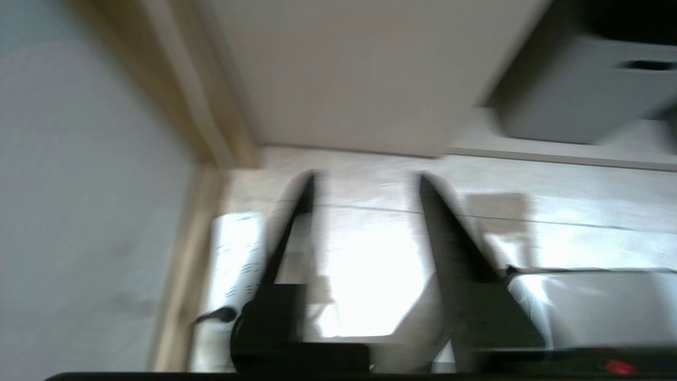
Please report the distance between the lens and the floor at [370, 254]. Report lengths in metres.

I'd estimate 0.718 metres.

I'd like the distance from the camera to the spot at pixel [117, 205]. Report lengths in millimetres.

Roughly 432 millimetres from the viewpoint.

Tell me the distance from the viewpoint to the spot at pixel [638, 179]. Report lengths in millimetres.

Somewhere near 771 millimetres.

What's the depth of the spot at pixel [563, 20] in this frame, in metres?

It's roughly 0.517 metres from the lens.

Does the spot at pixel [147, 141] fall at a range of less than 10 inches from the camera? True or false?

false

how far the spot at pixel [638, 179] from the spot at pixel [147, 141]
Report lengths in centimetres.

Looks like 98.9 centimetres.

